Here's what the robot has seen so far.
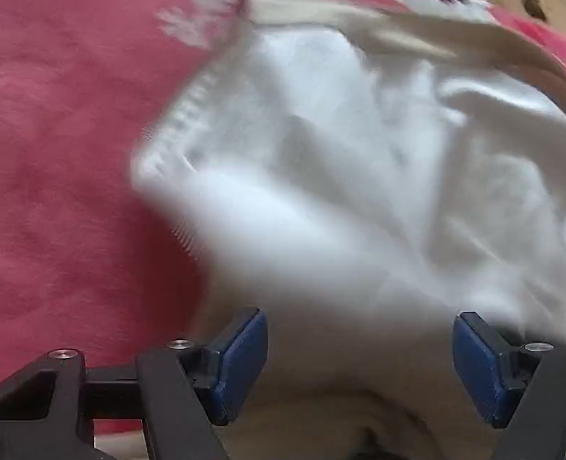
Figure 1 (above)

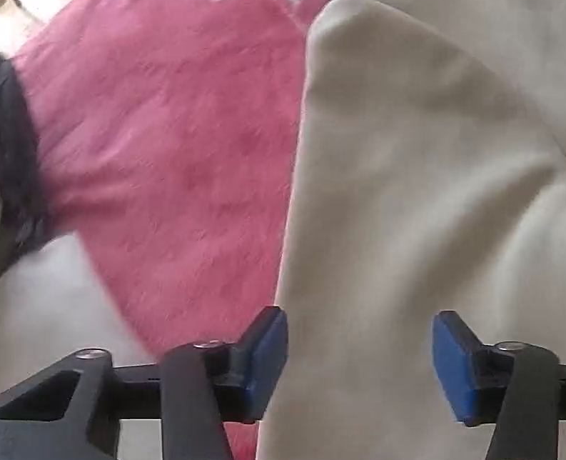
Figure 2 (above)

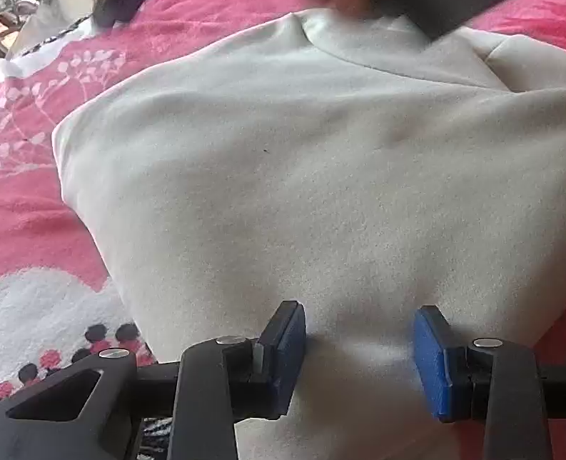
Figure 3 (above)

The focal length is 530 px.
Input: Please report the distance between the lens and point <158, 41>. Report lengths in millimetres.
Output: about 439 mm
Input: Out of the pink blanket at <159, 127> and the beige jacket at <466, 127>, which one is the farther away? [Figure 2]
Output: the pink blanket
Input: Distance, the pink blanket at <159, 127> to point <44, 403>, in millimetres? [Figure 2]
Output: about 281 mm
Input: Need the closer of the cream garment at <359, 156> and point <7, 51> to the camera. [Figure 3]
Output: the cream garment at <359, 156>
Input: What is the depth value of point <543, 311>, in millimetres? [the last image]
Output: about 144 mm
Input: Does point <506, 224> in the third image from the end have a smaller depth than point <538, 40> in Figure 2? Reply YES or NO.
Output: NO
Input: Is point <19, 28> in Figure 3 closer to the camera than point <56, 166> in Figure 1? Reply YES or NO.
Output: NO
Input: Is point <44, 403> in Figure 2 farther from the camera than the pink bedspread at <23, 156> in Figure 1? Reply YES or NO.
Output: NO
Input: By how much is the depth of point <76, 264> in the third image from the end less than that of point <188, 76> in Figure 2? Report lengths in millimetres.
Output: 92 mm
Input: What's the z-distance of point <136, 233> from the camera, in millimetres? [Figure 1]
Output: about 282 mm
